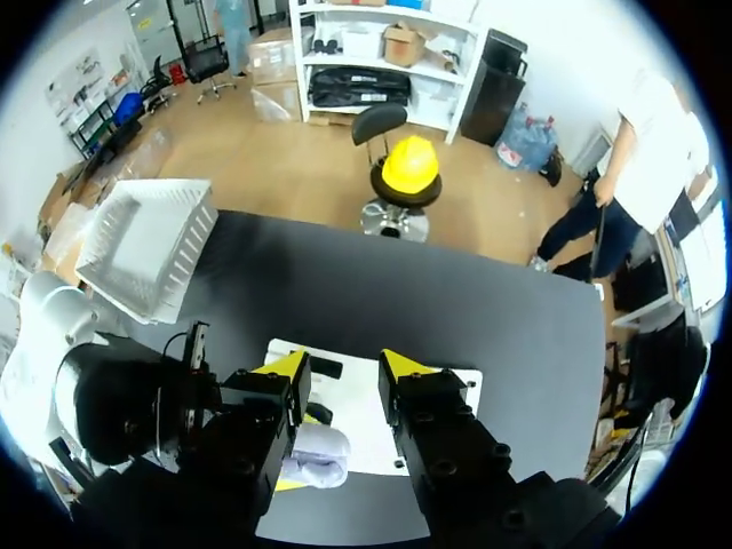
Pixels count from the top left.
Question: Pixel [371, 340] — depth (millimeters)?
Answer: Approximately 311 mm.

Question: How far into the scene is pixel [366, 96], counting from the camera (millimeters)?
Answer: Approximately 1460 mm.

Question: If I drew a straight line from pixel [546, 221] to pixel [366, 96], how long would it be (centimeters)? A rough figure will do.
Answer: Approximately 160 cm.

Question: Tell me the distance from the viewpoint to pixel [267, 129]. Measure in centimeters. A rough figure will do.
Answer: Approximately 163 cm.

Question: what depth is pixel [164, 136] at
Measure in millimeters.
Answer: Approximately 1623 mm.

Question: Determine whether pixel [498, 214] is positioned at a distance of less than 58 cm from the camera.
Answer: No.

